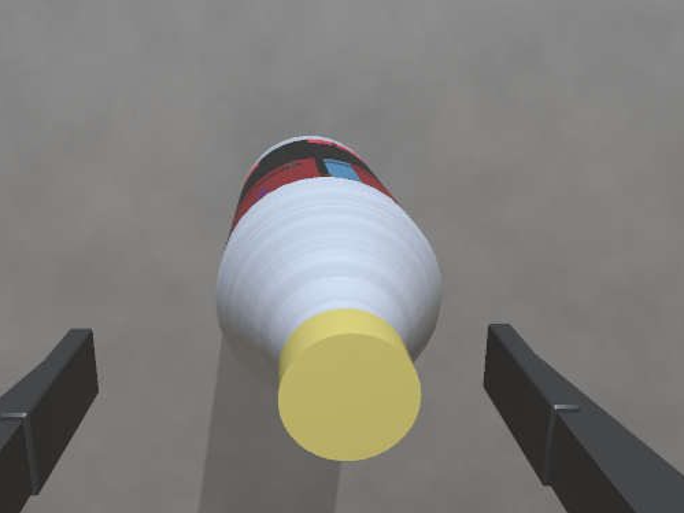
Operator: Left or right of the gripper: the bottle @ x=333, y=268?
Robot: right
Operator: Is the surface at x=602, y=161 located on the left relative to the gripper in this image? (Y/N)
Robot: N
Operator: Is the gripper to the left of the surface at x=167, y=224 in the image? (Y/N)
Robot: N
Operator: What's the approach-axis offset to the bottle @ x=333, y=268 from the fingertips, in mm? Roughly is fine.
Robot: around 14 mm
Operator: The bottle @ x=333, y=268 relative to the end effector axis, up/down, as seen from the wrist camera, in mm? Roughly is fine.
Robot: 17 mm up
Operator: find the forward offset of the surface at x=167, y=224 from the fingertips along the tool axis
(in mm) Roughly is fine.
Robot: around 166 mm
